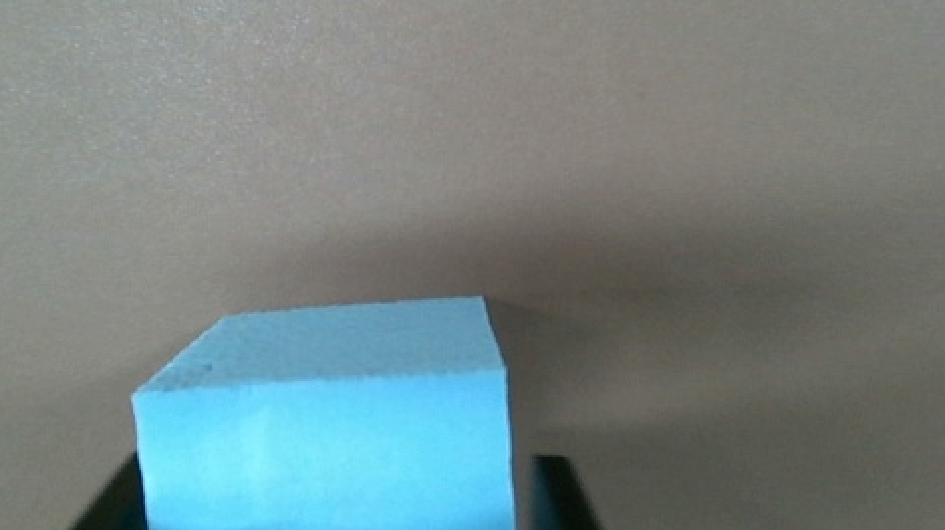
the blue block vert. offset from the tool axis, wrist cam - Up by 29 mm.
